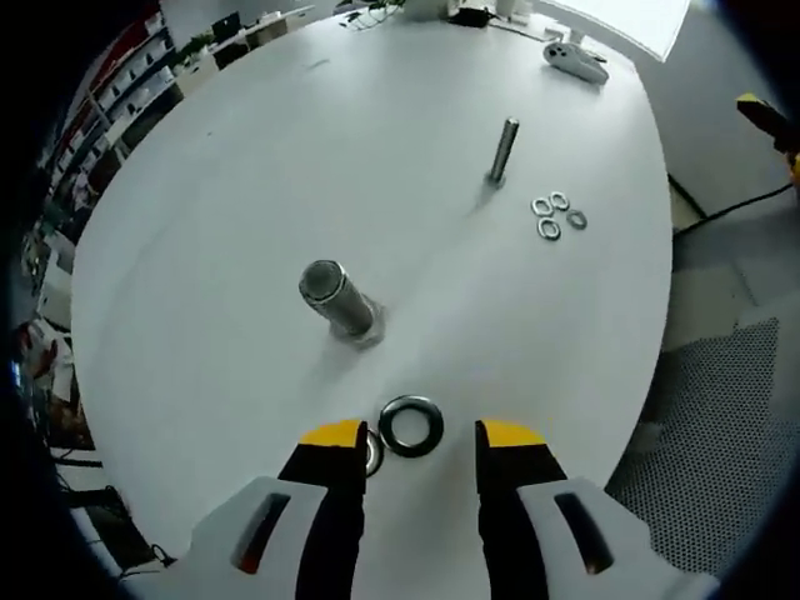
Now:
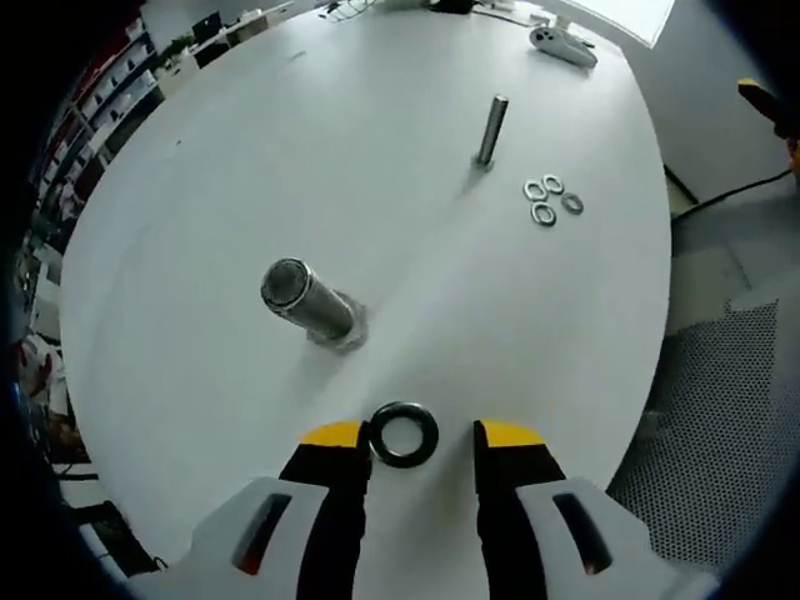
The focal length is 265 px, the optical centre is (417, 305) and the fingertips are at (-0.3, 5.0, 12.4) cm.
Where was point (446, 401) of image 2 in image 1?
[453, 398]
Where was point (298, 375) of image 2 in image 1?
[315, 369]
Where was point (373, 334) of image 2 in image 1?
[389, 333]
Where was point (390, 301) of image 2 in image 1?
[405, 304]
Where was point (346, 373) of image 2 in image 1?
[362, 368]
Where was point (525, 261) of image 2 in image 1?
[531, 273]
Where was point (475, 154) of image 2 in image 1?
[487, 171]
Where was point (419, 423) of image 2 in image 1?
[427, 416]
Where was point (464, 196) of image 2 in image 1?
[476, 211]
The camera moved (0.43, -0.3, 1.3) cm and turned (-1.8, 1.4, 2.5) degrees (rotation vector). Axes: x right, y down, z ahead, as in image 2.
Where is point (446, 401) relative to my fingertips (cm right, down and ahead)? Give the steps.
Same point in image 1: (453, 398)
Lens distortion: small
With the camera's turn undone = (453, 398) rotated by (1.8, -1.4, -2.5) degrees = (450, 387)
Parallax in y = 387 - 401 = -14 px
Pixels from centre = 387 - 305 = 82 px
Depth = (focal length * move down - pixels from centre * move ahead) / parallax = (265 * (-0.3) - 82 * 1.3) / (-14) = (-79.5 - 106.6) / (-14) = -186.1 / (-14) = 13.3 cm
Right of the camera ≈ 1.6 cm
Down from the camera ≈ 5.1 cm
Offset = (right, down, depth) - fingertips = (1.6, 5.1, 13.3) - (-0.3, 5.0, 12.4) = (1.9, 0.1, 0.9) cm
Would closing now pinch that exact spot? maybe
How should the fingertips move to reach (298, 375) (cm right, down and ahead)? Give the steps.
Same point in image 1: (315, 369)
Lens distortion: too large to triangulate
Depth by eye ≈ 13.3 cm
Right of the camera ≈ -6.6 cm
Down from the camera ≈ 3.9 cm
Offset = (right, down, depth) - fingertips = (-6.6, 3.9, 13.3) - (-0.3, 5.0, 12.4) = (-6.3, -1.1, 0.9) cm
Would closing now pinch that exact spot? no
